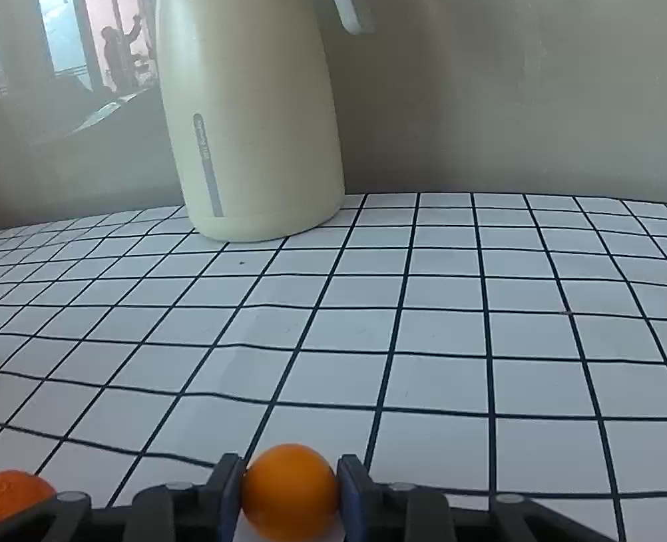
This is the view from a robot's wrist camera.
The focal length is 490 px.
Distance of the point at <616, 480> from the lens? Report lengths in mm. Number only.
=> 150
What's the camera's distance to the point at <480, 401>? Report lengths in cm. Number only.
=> 19.8
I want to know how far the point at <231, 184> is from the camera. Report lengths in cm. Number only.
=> 35.2
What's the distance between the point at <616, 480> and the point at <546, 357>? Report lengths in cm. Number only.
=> 7.7
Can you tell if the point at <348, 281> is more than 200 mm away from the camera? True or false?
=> true
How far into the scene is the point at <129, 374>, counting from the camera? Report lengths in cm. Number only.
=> 24.2
